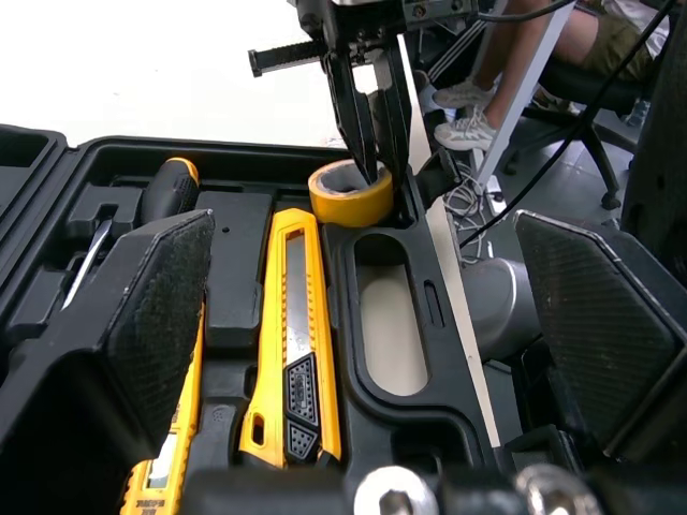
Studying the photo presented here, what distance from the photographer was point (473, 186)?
1.390m

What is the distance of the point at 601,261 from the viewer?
0.070 meters

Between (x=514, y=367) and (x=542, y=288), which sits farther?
(x=514, y=367)

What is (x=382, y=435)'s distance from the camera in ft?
0.502

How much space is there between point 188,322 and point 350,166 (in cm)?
17.4

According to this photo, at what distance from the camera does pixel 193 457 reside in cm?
14.4

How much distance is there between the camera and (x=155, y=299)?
6.7cm

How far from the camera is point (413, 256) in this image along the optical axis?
203 millimetres

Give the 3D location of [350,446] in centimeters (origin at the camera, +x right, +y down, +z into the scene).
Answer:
(0.2, 6.9, 15.1)

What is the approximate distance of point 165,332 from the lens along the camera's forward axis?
0.231 ft

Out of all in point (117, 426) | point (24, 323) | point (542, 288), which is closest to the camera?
point (117, 426)

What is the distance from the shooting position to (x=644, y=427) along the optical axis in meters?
0.063

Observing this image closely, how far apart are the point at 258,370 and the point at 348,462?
51 millimetres

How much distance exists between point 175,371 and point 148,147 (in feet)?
0.665

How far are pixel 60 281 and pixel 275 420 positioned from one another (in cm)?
12.0

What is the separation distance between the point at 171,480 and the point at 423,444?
0.298ft

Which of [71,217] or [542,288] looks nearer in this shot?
[542,288]

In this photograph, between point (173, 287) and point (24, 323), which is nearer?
point (173, 287)

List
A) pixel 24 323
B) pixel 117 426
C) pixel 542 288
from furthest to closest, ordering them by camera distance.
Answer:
pixel 24 323 → pixel 542 288 → pixel 117 426

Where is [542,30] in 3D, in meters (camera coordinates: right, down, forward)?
(0.527, -0.600, 1.108)

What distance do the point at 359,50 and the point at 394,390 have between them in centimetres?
16.8

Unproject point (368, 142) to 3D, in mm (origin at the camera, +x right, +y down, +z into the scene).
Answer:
(13, -60, 221)

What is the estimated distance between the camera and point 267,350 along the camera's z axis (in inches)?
6.82
